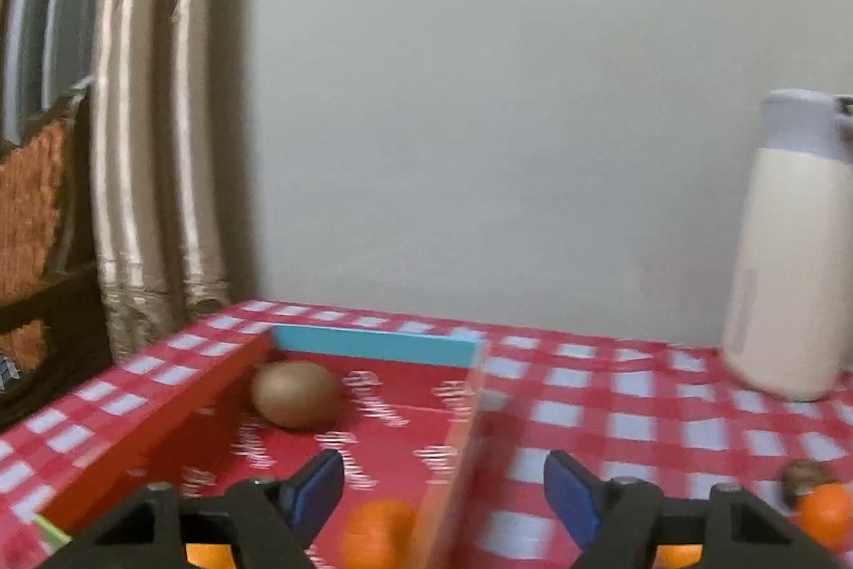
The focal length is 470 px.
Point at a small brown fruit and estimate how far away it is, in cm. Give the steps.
Position in the image: (293, 393)
Edge pixels: (296, 361), (296, 430)
Apparent span = 430 - 361 = 69 px
Actual span ≈ 4.6 cm
Depth = focal length * actual span / apparent span = 470 * 4.6 / 69 = 31.3 cm
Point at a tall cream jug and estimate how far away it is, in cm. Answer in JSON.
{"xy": [793, 302], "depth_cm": 30.7}
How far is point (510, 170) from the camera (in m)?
0.484
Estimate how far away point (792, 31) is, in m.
0.308
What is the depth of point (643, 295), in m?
0.480
